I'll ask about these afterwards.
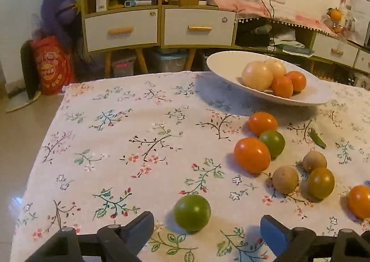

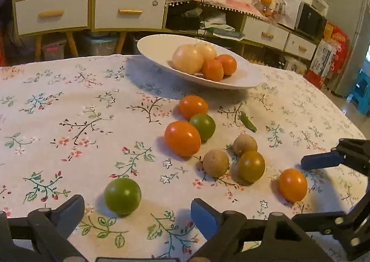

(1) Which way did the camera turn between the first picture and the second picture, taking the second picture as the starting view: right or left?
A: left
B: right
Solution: A
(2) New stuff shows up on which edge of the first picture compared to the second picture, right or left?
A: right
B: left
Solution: B
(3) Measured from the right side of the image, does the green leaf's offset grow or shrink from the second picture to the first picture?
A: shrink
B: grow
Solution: A
